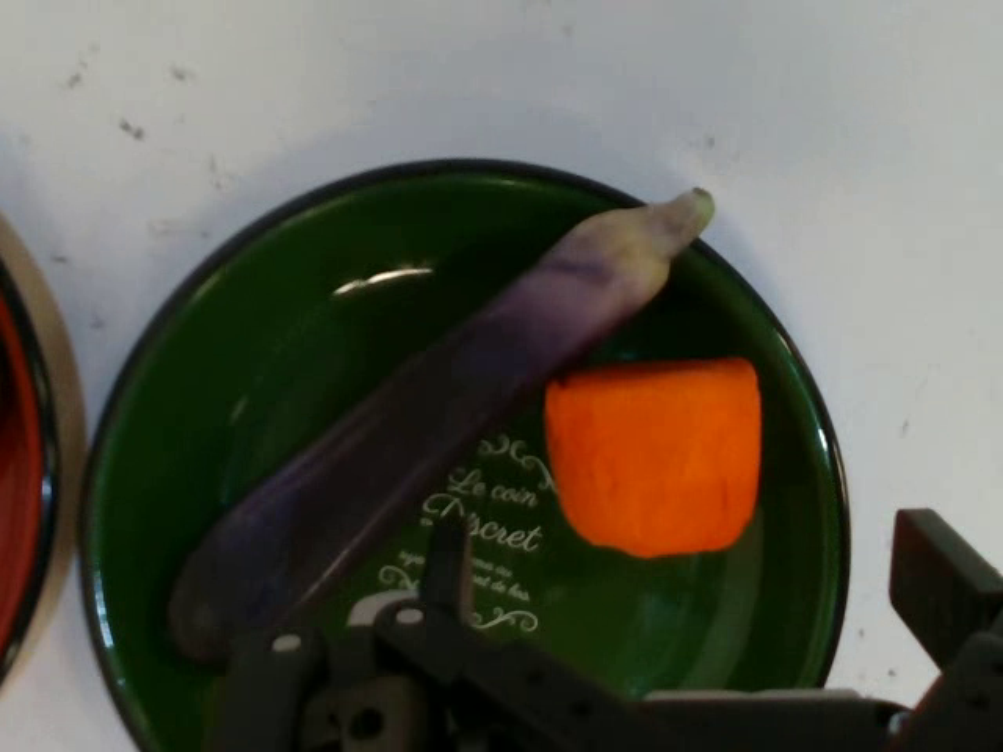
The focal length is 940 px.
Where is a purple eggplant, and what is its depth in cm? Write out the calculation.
Pixel: (423, 422)
Opposite edges: (174, 641), (673, 199)
Span in pixels = sqrt((673 - 174)^2 + (641 - 199)^2) = 667 px
True span: about 19.2 cm
Distance = focal length * true span / span in pixels = 940 * 19.2 / 667 = 27.1 cm
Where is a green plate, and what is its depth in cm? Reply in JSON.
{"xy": [190, 406], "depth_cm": 28.8}
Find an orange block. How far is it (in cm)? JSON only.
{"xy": [655, 455], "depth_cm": 25.0}
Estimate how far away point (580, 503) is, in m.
0.259
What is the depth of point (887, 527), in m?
0.306
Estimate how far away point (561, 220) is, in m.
0.288
